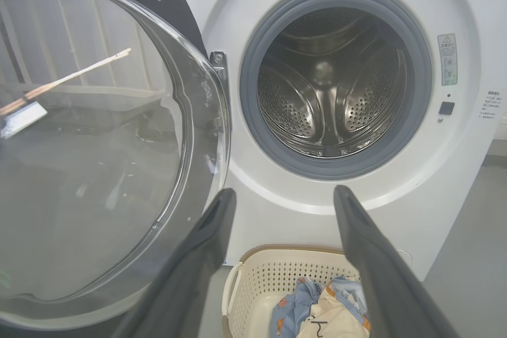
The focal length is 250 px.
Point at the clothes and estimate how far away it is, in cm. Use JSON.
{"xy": [322, 312], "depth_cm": 45.4}
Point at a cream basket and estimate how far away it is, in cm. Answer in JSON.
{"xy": [261, 287], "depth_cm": 55.3}
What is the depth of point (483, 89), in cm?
39.3
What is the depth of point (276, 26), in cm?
37.7
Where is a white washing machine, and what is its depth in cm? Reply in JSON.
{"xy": [453, 186], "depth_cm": 47.0}
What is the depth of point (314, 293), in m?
0.522
